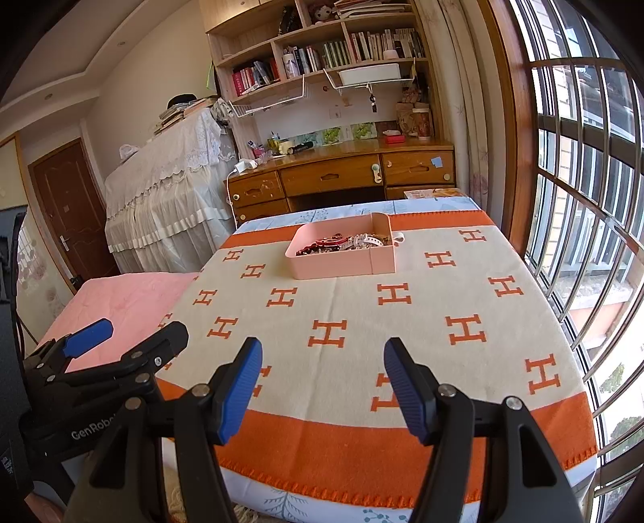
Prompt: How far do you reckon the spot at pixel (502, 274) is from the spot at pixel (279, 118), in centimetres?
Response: around 163.2 cm

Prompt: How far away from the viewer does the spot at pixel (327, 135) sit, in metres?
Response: around 1.434 m

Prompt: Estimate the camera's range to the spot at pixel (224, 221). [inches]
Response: around 54.4 in

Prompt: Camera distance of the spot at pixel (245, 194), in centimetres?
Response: around 123.6 cm

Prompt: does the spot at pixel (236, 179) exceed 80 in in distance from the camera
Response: no

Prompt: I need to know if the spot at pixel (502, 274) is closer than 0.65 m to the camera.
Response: yes

